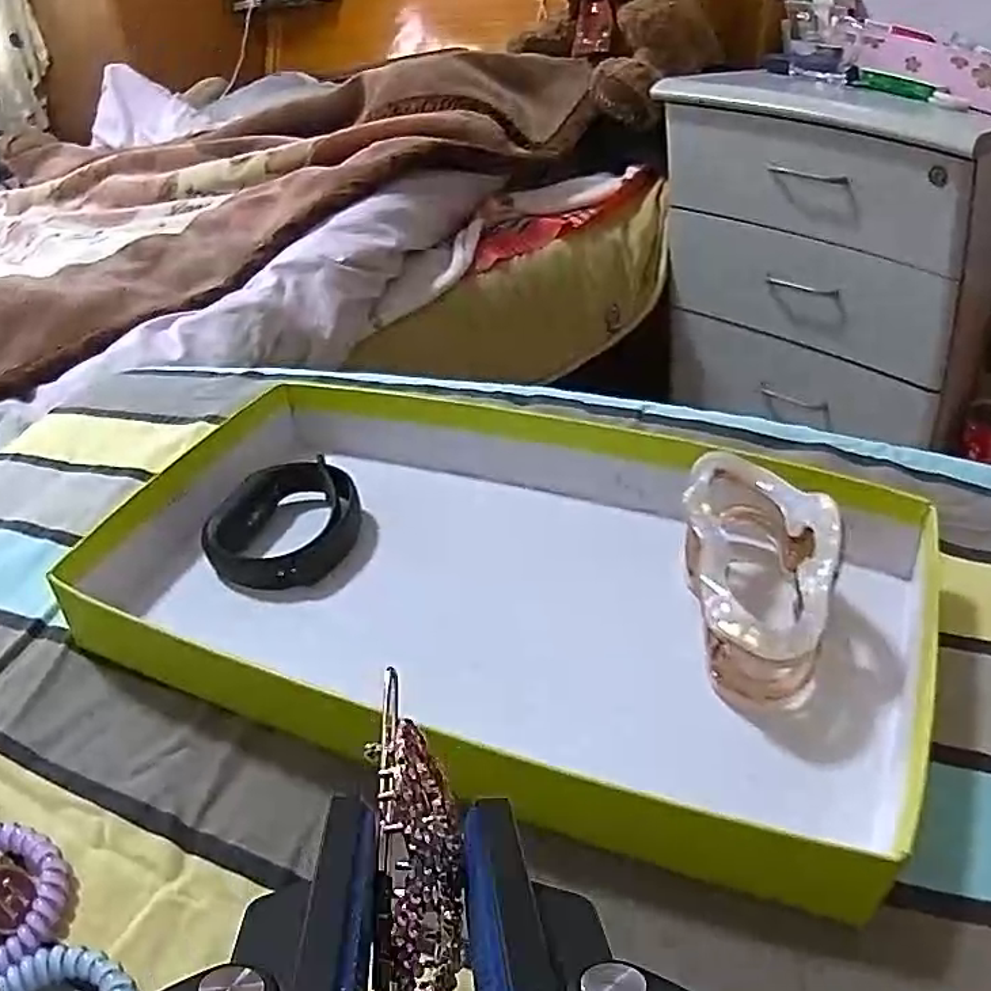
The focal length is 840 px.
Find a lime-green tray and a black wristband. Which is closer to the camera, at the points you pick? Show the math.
Lime-green tray: at (835, 877), depth ≈ 17.0 cm
Black wristband: at (262, 492), depth ≈ 32.8 cm
Compare the depths: 17.0 < 32.8
Answer: lime-green tray
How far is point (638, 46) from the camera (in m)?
0.912
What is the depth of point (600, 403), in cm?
37.2
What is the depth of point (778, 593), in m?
0.226
